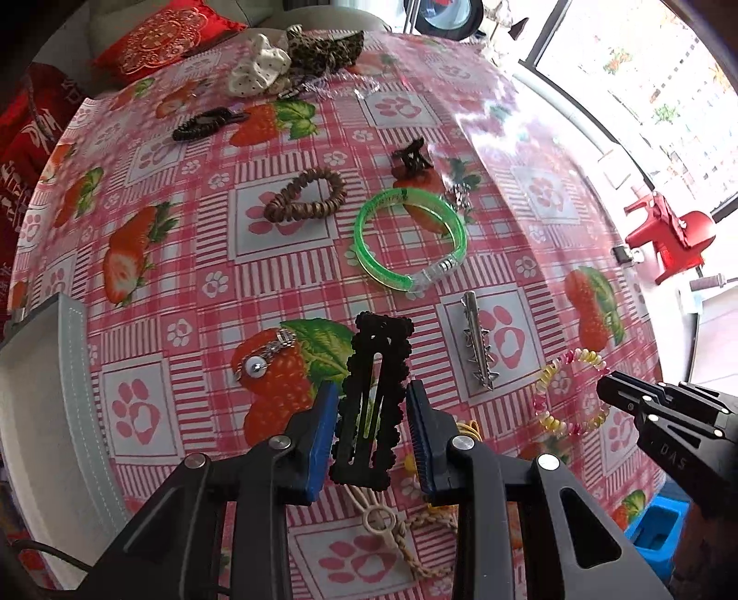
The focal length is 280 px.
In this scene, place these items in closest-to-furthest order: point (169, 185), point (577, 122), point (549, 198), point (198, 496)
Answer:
1. point (198, 496)
2. point (169, 185)
3. point (549, 198)
4. point (577, 122)

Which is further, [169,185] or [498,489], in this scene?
[169,185]

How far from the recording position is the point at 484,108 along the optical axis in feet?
0.871

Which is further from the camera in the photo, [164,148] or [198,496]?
[164,148]

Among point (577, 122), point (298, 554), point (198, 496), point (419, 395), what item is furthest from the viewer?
point (577, 122)

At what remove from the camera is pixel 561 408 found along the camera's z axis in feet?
0.568

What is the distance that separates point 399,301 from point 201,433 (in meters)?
0.152

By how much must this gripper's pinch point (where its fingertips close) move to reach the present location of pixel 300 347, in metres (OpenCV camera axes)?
(-0.042, -0.016, 0.034)

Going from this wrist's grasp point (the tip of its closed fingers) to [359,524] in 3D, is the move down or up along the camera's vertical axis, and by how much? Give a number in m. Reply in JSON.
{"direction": "down", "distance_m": 0.092}

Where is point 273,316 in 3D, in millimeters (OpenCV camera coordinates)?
(-60, 0, 168)

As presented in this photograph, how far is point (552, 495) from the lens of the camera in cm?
4.9

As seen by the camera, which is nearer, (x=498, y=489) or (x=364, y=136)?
(x=498, y=489)

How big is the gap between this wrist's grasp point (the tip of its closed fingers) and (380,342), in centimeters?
2.3

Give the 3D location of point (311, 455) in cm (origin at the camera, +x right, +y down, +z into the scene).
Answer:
(-1.7, 4.0, 7.3)

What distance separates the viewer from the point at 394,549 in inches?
5.36

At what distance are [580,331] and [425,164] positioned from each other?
0.618ft

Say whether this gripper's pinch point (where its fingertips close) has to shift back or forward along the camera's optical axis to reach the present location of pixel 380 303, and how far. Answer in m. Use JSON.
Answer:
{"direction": "forward", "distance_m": 0.048}

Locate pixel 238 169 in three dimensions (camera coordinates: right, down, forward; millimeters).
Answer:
(-111, -122, 195)

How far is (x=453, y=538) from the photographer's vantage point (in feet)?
0.461

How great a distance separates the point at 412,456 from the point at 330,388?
0.265ft

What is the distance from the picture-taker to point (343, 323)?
6.76 inches

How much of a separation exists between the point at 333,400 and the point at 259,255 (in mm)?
120

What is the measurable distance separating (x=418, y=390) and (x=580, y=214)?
28.3 centimetres

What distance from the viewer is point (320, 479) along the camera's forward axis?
7.2 cm

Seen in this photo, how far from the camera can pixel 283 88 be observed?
8.95 inches

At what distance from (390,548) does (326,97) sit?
397 mm

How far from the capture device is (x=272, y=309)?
16.8 cm
